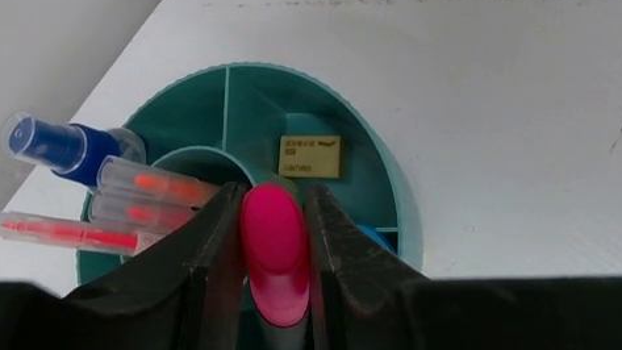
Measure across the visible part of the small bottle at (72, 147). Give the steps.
Real size ≈ 2.1 cm
Opposite edges: (68, 178), (76, 123)
Apparent size = √((76 − 68)² + (178 − 123)²) = 56 px
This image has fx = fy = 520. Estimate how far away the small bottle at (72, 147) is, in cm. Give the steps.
Depth = focal length × real size / apparent size = 520 × 2.1 / 56 = 19.5 cm
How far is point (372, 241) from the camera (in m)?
0.10
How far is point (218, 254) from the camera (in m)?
0.10
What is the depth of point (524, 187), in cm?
26.0
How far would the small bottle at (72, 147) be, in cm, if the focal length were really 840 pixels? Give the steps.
Depth = focal length × real size / apparent size = 840 × 2.1 / 56 = 31.5 cm
